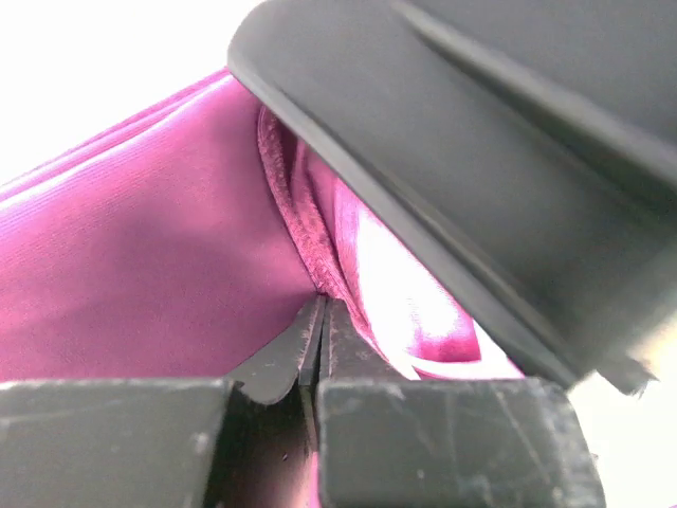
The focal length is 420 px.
### Quick one: depth of the surface at (17,206) in centimeters?
8.2 centimetres from the camera.

### Hey, which is nearer the camera, the surface at (380,107) or the surface at (248,167)?
The surface at (380,107).

### am i right that the surface at (307,257) is further from camera than the surface at (583,475)
Yes

### Tell me the distance from the camera to the surface at (409,333). Report lengths in centimeters.
Estimated at 14.4 centimetres.

### Compute the depth of the surface at (116,290) in camera coordinates. Report lengths in centimeters.
About 9.8 centimetres from the camera.

